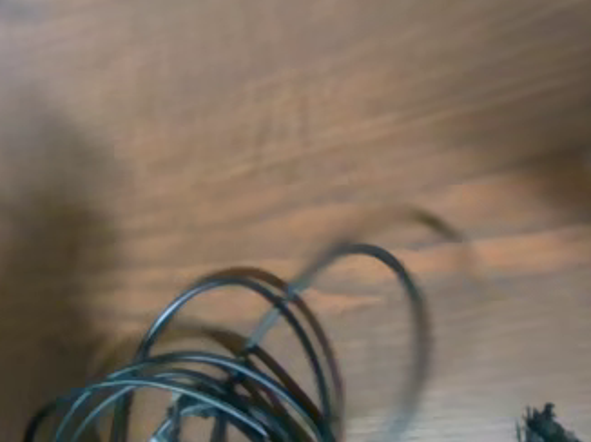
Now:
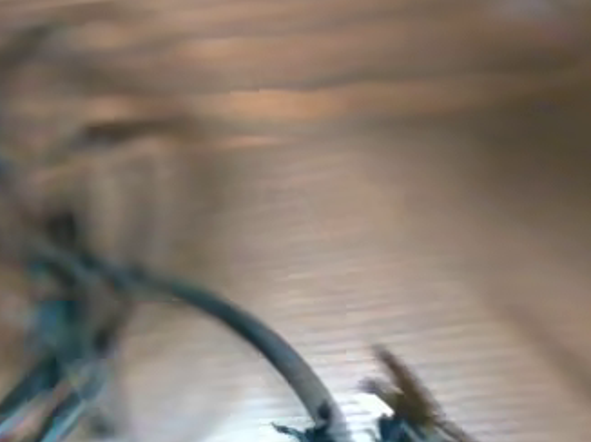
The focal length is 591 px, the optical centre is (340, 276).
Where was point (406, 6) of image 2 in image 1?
[484, 156]
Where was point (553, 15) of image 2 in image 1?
out of view
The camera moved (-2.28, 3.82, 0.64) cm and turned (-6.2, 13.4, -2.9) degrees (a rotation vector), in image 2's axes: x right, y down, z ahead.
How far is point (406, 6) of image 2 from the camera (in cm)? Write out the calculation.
Match in image 1: (484, 156)
Lens distortion: small
With the camera's turn undone = (484, 156) rotated by (6.2, -13.4, 2.9) degrees = (352, 96)
Shift in y = 96 - 6 = 90 px
Pixels from centre = 96 - 276 = -180 px
Depth = (focal length * move down - pixels from centre * move ahead) / shift = (591 * 3.82 - (-180) * 0.64) / 90 = (2257.62 - (-115.2)) / 90 = 2372.82 / 90 = 26.4 cm
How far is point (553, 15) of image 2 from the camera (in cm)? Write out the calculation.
Match in image 1: out of view, so can't triangulate
Depth by eye ≈ 24.8 cm
